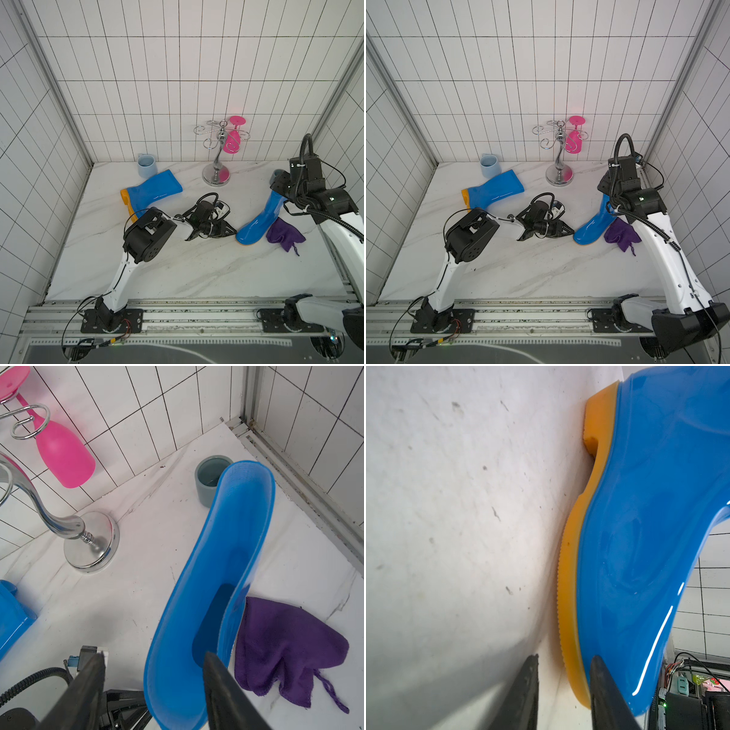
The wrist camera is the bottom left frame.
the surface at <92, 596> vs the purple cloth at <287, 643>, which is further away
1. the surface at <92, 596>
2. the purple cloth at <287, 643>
1
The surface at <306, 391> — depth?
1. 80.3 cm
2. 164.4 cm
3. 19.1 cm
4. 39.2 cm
4
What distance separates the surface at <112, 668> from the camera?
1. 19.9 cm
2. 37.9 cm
2
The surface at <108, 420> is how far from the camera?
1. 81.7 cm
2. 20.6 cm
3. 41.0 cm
3
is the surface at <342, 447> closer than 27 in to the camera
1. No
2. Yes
2
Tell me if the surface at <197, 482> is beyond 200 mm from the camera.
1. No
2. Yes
2
